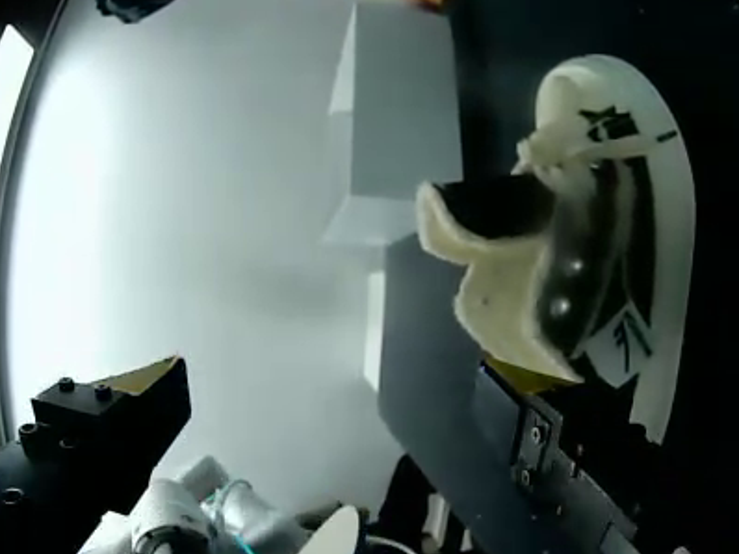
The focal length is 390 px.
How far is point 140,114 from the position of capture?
5.036 feet

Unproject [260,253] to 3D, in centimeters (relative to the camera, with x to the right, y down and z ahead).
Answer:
(-46.8, -9.6, 164.8)

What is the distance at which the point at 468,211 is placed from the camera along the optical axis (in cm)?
17.1

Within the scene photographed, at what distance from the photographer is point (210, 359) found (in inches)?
62.87

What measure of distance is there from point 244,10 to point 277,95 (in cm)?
59.3

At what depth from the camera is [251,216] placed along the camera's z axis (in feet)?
5.380

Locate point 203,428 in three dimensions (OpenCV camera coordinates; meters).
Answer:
(-0.729, 0.709, 1.577)

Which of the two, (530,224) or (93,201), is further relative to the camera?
(93,201)

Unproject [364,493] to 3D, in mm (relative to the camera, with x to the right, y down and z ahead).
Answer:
(0, 1065, 1719)

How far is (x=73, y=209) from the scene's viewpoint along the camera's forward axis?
1.466 metres

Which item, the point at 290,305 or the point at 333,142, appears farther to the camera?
the point at 290,305

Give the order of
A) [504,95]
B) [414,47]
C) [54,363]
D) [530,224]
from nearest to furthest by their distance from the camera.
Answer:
[530,224]
[504,95]
[414,47]
[54,363]

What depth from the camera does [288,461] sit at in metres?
1.653

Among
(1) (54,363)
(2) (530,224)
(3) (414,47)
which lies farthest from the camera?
(1) (54,363)

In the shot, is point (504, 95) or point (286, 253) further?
point (286, 253)

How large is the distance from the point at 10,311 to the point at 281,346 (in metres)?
1.468

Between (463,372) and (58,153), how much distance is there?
2.065m

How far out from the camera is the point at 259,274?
164.5cm

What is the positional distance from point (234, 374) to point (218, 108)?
1223mm

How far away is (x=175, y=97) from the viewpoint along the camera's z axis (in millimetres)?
1571

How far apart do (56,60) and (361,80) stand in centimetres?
221.1

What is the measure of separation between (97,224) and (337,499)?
173.0 cm

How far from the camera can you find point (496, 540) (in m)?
0.311
